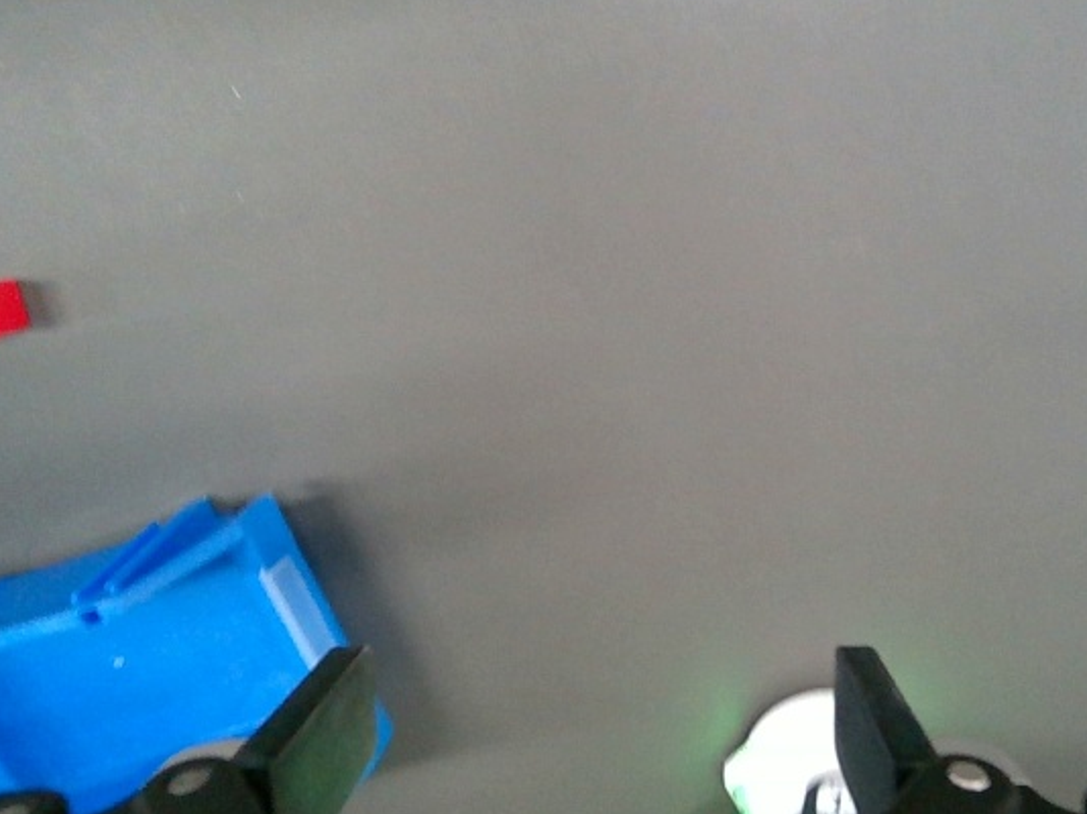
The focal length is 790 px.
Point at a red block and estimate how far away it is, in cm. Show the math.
Pixel: (5, 302)
Opposite edges: (7, 281), (7, 332)
Apparent size = 332 - 281 = 51 px
True size ~ 3.8 cm
Depth = focal length * true size / apparent size = 790 * 3.8 / 51 = 58.9 cm
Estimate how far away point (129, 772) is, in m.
0.701
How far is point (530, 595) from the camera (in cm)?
68.9
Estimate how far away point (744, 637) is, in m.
0.720
